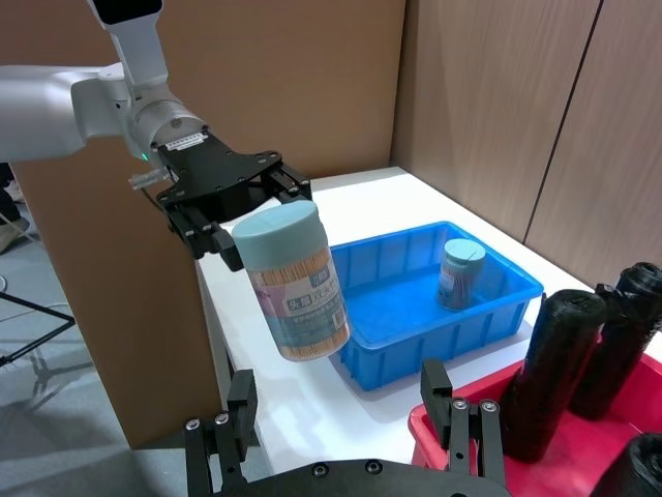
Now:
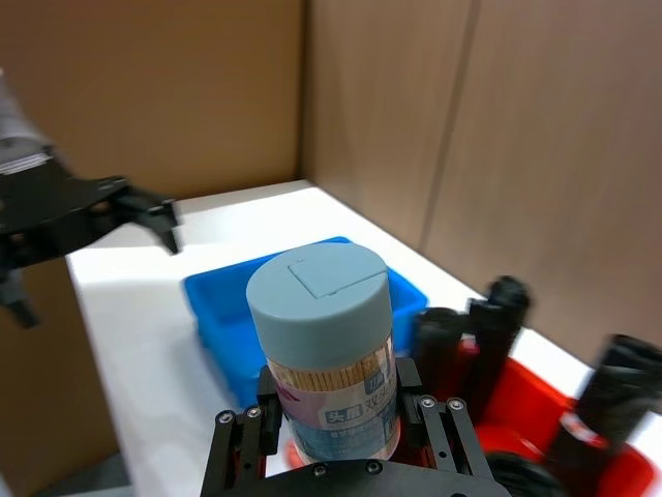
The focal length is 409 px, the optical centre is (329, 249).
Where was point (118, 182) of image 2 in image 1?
[271, 157]
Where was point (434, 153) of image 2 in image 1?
[547, 138]
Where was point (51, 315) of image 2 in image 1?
[166, 286]
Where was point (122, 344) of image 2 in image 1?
[240, 312]
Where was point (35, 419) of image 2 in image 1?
[149, 379]
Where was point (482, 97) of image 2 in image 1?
[609, 76]
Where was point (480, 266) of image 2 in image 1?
[593, 258]
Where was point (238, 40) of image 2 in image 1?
[342, 29]
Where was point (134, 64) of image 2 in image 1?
[248, 56]
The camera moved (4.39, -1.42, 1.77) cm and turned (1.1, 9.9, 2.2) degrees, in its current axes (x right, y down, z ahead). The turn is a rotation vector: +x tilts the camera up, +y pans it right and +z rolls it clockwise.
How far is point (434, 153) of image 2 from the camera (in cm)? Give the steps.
Same point in image 1: (547, 138)
Lens distortion: small
Without the rotation = (547, 138) rotated by (-1.1, -9.9, -2.2) degrees = (459, 148)
Shift in x = 459 − 434 = 25 px
Pixels from centre = 459 − 329 = 130 px
Depth = (focal length × move right − pixels from centre × move ahead) / shift = (409 × 4.39 − 130 × 1.77) / 25 = (1795.51 − 230.1) / 25 = 1565.41 / 25 = 62.6 cm
